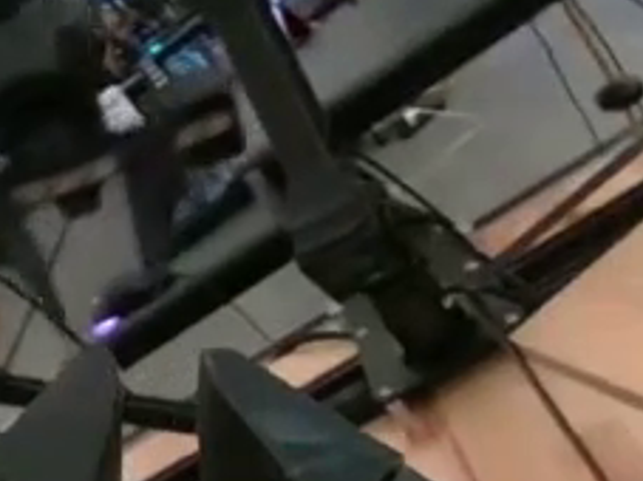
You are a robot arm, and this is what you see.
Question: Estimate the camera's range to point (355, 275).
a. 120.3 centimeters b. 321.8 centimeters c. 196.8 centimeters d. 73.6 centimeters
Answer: d. 73.6 centimeters

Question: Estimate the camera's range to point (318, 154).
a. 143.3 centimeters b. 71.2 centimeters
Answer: b. 71.2 centimeters

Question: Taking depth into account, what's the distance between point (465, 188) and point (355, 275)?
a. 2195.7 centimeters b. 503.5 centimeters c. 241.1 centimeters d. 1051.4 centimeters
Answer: c. 241.1 centimeters

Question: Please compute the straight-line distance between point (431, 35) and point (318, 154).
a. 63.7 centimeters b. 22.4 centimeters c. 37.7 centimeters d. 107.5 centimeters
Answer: c. 37.7 centimeters

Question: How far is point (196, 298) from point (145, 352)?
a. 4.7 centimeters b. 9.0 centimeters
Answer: b. 9.0 centimeters

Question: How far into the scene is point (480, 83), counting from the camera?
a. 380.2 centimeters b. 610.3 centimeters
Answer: a. 380.2 centimeters

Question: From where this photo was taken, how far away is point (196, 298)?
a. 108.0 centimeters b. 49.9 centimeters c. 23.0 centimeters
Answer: a. 108.0 centimeters

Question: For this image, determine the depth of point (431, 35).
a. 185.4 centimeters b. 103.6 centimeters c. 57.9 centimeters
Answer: b. 103.6 centimeters

